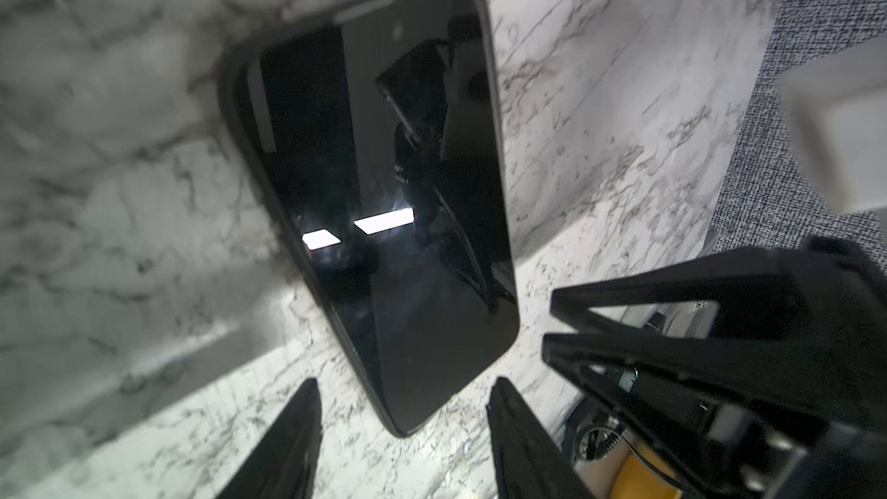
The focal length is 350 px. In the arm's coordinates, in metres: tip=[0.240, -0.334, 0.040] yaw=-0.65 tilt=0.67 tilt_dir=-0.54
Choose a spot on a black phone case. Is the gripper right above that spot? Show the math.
Black phone case: pixel (247, 52)
Going straight down, the gripper lands at: (344, 337)
Gap right in the picture ≈ -0.015 m
Gap up in the picture ≈ 0.081 m
Picture right, in the arm's axes = (cos(yaw), sin(yaw)) = (cos(-0.65), sin(-0.65)) = (0.796, -0.605)
Picture up, in the arm's axes = (-sin(yaw), cos(yaw)) = (0.605, 0.796)
Move = gap right × picture right + gap up × picture up = -0.015 × (0.796, -0.605) + 0.081 × (0.605, 0.796) = (0.037, 0.074) m
Target = tip + move = (0.240, -0.334) + (0.037, 0.074) = (0.277, -0.260) m
Distance to move = √(0.037² + 0.074²) = 0.083 m
Lined up (within 0.02 m)? 0.083 ≥ 0.02, so no
